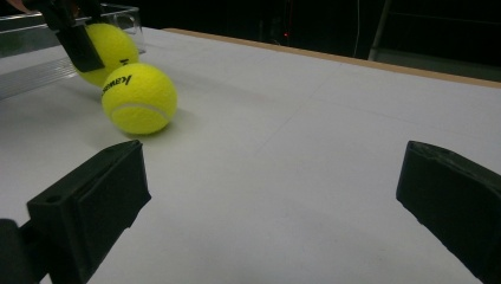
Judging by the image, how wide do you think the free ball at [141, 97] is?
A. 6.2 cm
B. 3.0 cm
A

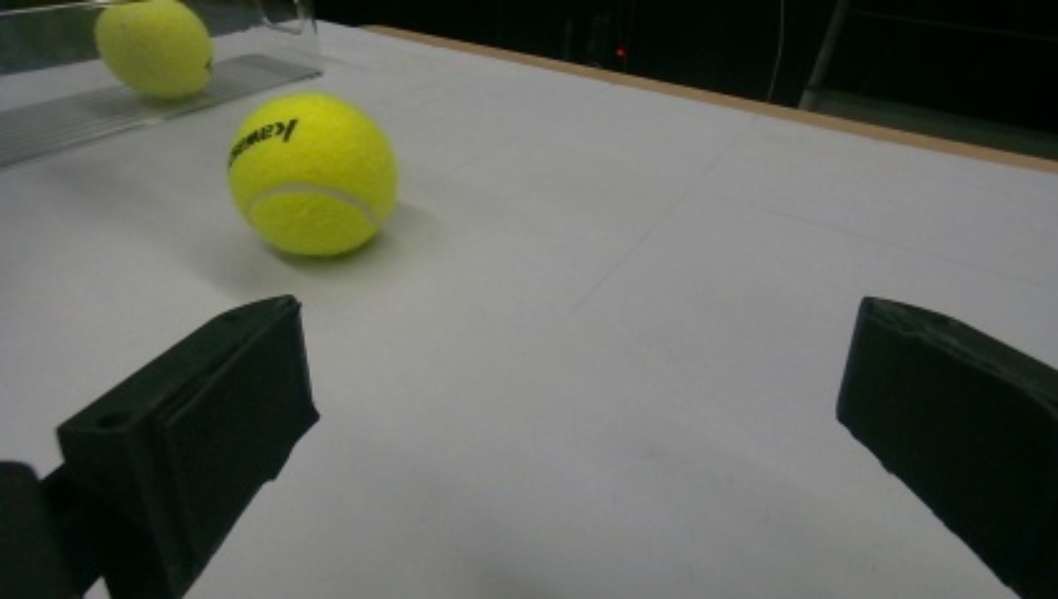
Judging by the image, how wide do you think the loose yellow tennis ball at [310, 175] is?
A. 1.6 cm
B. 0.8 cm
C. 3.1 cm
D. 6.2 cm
D

